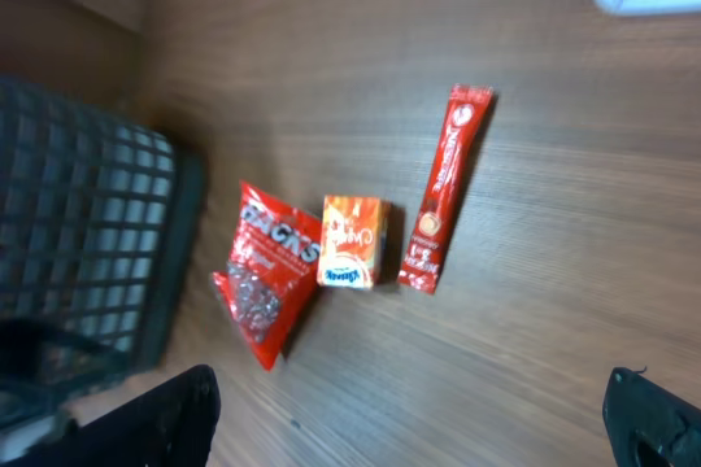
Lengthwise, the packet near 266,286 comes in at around 134 mm.
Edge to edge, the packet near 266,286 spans 83 mm.
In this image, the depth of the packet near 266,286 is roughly 377 mm.
